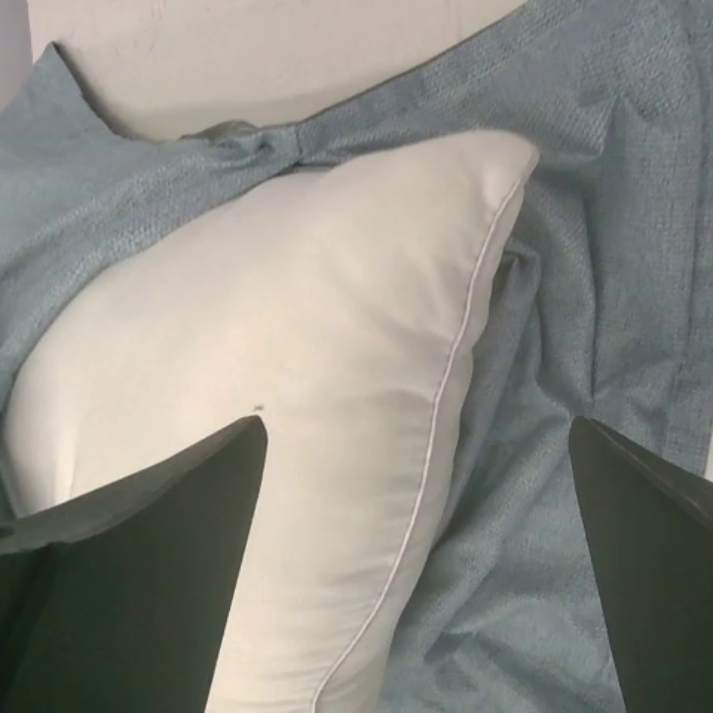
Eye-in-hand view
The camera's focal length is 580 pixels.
Q1. how far sideways is the pillowcase seen at (x=609, y=268) from the tool tip
(A) right: 9.8 centimeters
(B) left: 9.8 centimeters
A1. A

Q2. Along the approach direction, how far must the gripper still advance to reach the pillowcase seen at (x=609, y=268)?
(A) 6.9 centimeters
(B) 14.7 centimeters
(C) 3.2 centimeters
A2. B

